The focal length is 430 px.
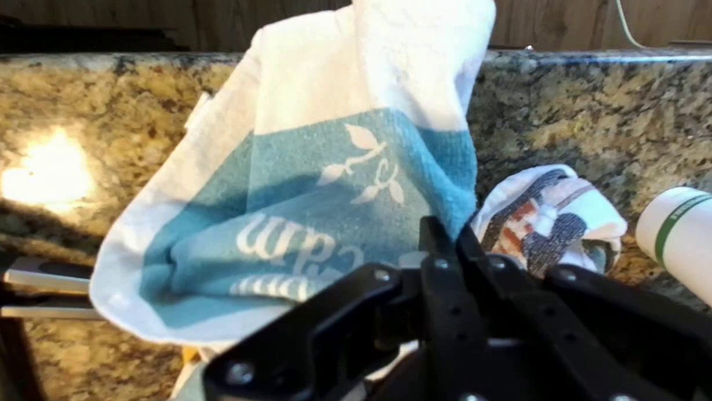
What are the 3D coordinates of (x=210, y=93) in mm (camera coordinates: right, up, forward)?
(-86, 64, 255)

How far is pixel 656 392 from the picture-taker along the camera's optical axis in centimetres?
7.1

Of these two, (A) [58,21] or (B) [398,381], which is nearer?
(B) [398,381]

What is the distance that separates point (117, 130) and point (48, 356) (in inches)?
6.81

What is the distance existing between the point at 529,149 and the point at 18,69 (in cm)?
31.7

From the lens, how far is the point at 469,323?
9.3 centimetres

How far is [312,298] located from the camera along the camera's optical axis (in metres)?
0.111

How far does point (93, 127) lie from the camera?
9.92 inches

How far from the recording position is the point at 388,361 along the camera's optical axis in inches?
4.83

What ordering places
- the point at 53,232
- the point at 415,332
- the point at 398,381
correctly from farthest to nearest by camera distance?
1. the point at 53,232
2. the point at 415,332
3. the point at 398,381

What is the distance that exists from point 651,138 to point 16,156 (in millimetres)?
423

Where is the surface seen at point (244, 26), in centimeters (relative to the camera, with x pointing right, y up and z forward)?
(-25.4, 39.6, 97.6)

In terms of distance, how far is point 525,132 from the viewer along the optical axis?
29.6 centimetres

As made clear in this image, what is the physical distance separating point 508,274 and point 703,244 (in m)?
0.242

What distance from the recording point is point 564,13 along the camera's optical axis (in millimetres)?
1076

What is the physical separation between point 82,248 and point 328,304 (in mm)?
240

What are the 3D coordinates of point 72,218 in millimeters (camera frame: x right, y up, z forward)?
(-177, -11, 270)

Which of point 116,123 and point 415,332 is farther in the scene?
point 116,123

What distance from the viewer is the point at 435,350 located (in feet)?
0.276

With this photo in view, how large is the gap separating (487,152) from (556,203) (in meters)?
0.059

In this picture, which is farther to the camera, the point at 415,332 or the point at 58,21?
the point at 58,21

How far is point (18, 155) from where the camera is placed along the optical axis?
0.252m

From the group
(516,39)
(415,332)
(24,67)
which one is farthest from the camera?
(516,39)
